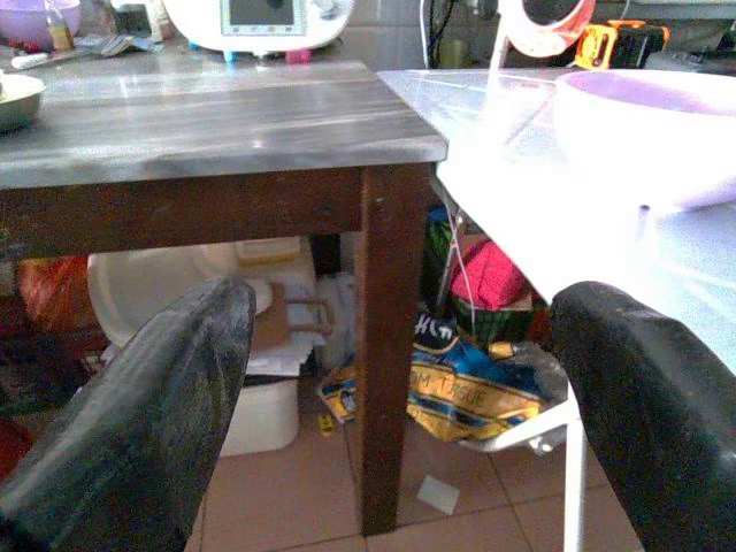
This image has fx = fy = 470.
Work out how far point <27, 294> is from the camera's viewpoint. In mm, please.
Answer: 913
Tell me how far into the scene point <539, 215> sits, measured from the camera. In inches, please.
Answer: 11.1
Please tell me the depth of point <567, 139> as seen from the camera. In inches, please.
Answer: 11.6
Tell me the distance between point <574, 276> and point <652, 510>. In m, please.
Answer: 0.196
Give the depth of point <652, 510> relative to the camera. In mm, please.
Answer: 68
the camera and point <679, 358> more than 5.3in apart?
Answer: no
